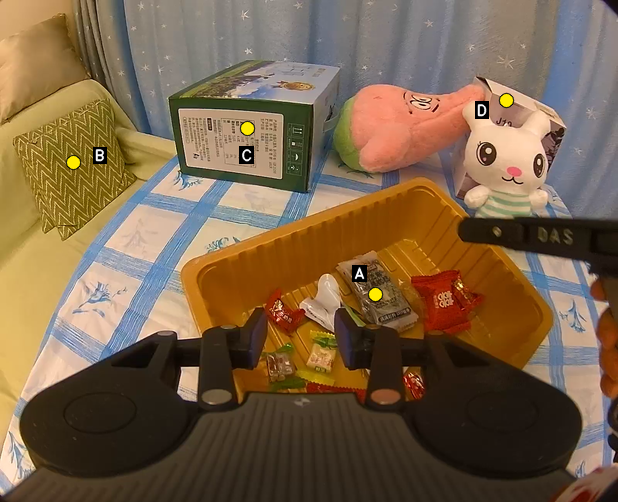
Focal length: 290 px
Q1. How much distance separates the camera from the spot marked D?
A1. 27.8 centimetres.

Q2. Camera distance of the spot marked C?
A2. The camera is 33.8 centimetres from the spot marked C.

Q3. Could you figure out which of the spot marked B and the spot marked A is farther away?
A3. I'd go with the spot marked B.

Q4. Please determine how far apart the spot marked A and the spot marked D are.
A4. About 31.6 centimetres apart.

